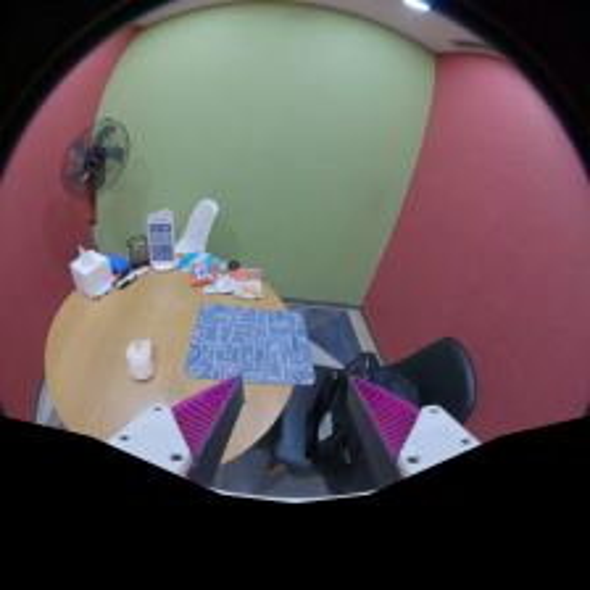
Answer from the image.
| distance from camera to the white cup | 39.3 centimetres. |
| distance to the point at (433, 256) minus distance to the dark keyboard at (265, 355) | Dark keyboard not visible. |
| blue patterned mat position in the image | (251, 338) |
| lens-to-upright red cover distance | Not visible. |
